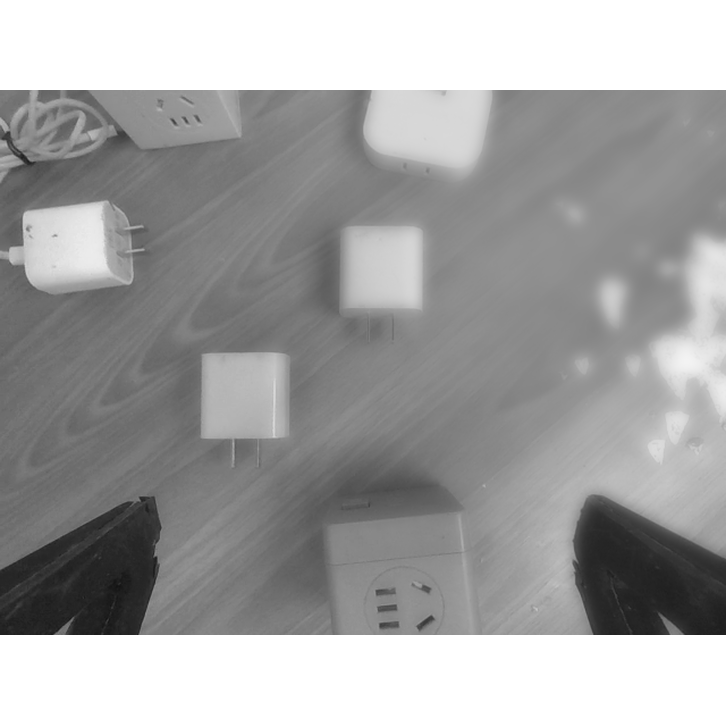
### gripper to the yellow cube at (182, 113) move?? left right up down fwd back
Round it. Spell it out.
Four inches to the left, four inches up, seven inches forward.

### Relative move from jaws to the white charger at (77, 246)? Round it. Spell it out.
Six inches to the left, one inch up, six inches forward.

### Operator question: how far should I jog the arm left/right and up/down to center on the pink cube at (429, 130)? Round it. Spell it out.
One inch to the right, three inches up.

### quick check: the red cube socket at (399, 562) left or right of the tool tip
Right.

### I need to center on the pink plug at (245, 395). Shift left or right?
Left.

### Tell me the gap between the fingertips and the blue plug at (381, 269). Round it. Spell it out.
Six inches.

